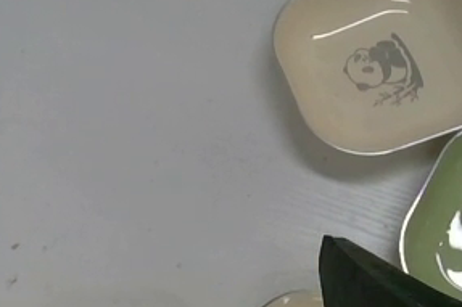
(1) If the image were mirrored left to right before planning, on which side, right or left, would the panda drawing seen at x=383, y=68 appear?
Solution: left
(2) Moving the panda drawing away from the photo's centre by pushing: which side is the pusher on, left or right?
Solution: left
